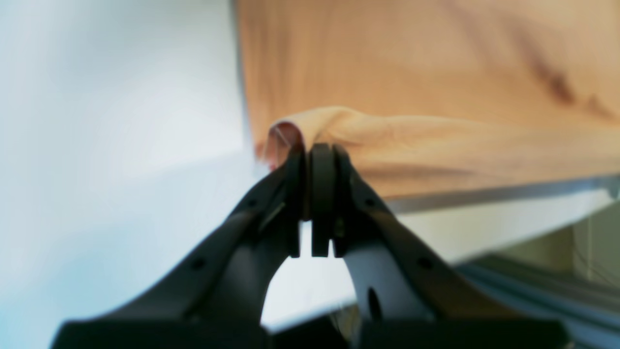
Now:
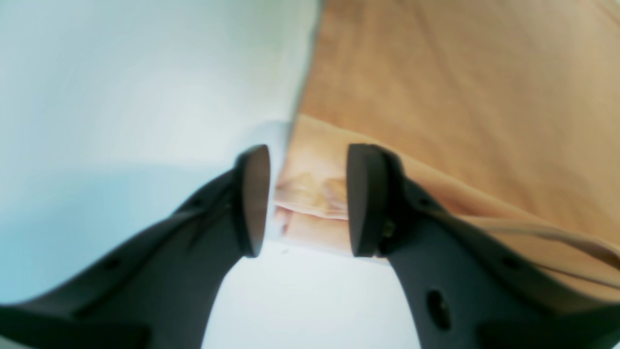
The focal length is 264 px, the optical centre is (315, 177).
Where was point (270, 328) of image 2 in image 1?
[118, 85]
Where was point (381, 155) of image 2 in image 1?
on the gripper
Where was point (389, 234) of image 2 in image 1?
on the gripper
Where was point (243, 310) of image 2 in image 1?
[79, 66]
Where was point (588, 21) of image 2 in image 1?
out of view
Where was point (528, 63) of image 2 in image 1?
out of view
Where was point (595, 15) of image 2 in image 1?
out of view
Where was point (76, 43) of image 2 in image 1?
out of view
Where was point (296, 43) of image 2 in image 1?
out of view
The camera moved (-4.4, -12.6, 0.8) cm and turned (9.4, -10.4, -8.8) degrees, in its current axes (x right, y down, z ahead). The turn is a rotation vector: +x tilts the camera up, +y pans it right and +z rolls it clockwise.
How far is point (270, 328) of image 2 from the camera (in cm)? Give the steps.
Same point in image 1: (118, 85)
Lens distortion: small
Corrected for the turn = (118, 85) rotated by (-9.4, 10.4, 8.8) degrees = (201, 117)
Parallax in y = 117 − 328 = -211 px
Pixels from centre = 117 − 177 = -60 px
Depth = (focal length × move down − pixels from centre × move ahead) ÷ parallax = (264 × (-12.6) − (-60) × 0.8) ÷ (-211) = (-3326.4 − (-48)) ÷ (-211) = -3278.4 ÷ (-211) = 15.5 cm
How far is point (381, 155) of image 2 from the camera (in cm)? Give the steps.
Same point in image 1: it moves with the camera, so can't triangulate
Estimated depth ≈ 9.3 cm
